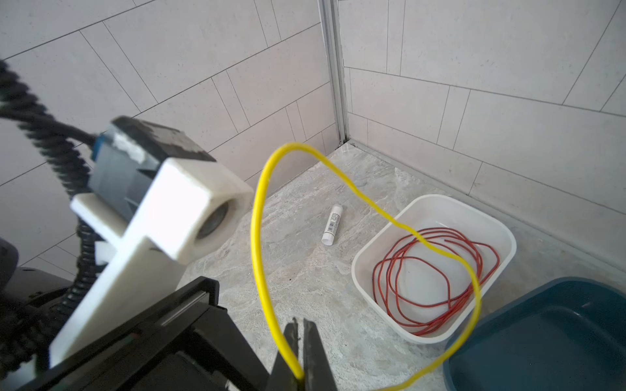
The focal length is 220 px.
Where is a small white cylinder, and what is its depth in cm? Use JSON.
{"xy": [335, 213], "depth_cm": 51.0}
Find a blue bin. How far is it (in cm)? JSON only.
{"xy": [551, 342], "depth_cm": 30.3}
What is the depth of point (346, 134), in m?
0.748
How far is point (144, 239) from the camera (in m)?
0.075
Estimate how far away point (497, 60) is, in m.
0.344
